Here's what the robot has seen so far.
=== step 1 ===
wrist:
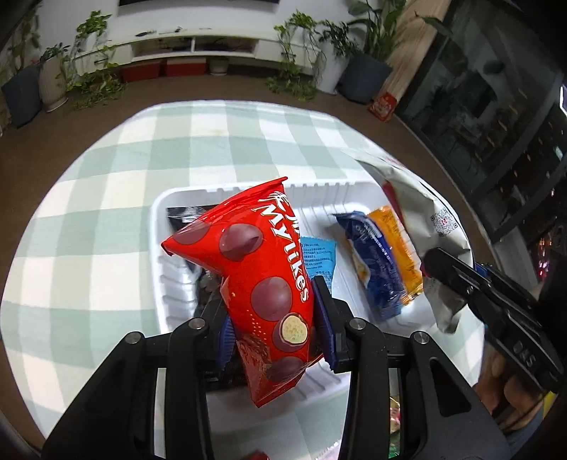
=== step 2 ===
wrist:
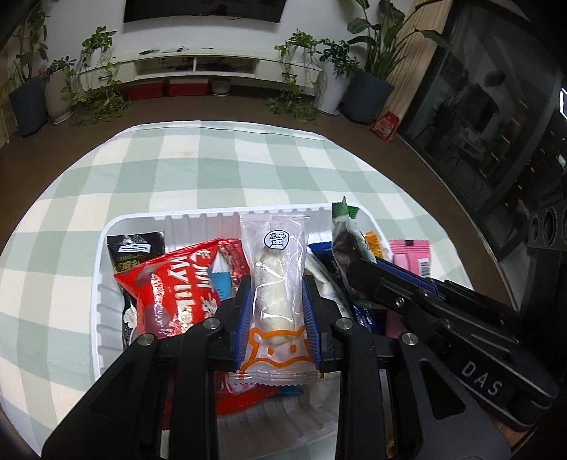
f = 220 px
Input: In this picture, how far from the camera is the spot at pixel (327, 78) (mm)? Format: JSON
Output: {"value_mm": 1533}
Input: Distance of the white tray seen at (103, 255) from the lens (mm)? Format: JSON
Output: {"value_mm": 131}
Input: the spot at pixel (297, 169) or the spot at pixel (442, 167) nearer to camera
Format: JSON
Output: {"value": "spot at pixel (297, 169)"}
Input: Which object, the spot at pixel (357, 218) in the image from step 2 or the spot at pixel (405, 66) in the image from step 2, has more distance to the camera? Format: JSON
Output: {"value": "spot at pixel (405, 66) in the image from step 2"}
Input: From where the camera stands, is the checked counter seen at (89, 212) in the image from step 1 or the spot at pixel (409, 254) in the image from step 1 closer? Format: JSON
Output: {"value": "checked counter seen at (89, 212) in the image from step 1"}
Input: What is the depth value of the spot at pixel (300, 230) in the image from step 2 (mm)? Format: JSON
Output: {"value_mm": 146}
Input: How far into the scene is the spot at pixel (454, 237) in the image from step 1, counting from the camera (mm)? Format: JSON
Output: {"value_mm": 108}
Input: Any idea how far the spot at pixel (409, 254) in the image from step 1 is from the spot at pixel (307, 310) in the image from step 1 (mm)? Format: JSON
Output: {"value_mm": 185}
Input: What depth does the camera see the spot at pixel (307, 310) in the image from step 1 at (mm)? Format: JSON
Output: {"value_mm": 93}
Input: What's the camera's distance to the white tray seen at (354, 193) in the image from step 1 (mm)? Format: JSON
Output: {"value_mm": 264}
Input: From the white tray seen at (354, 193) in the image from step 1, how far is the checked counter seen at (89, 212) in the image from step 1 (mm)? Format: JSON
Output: {"value_mm": 317}
